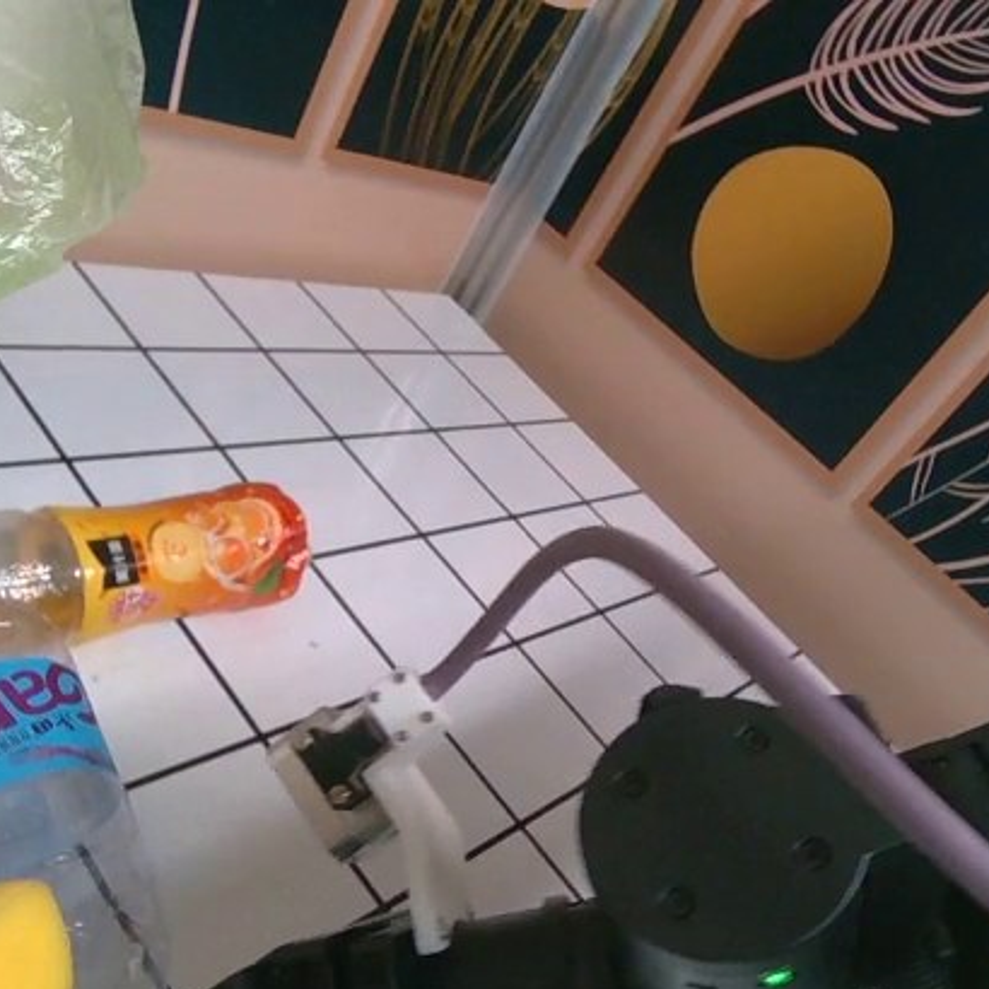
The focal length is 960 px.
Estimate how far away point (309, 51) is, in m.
0.69
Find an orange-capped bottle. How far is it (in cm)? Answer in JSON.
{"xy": [104, 568], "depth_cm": 40.3}
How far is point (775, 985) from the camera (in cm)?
17.8
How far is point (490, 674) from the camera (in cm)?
57.6
